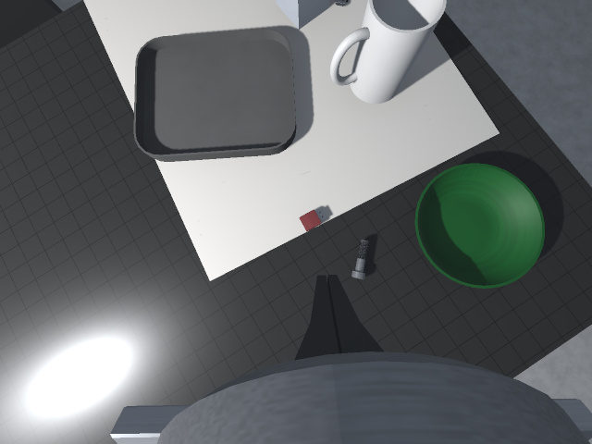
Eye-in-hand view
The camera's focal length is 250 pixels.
straight-line distance the bowl at column 479, row 226 to the plug at column 313, row 219 (centimeters) = 20
the mug at column 387, row 46 depth (from camera) (centimeters) = 25
the tray at column 215, row 95 depth value (centimeters) = 34
measured distance the bolt at column 361, row 261 to the mug at column 387, row 46 (centimeters) = 22
the bowl at column 479, row 226 camera distance (centimeters) = 31
depth to the plug at column 313, row 219 (centimeters) = 31
pixel column 170, row 367 depth from viewpoint (centimeters) = 31
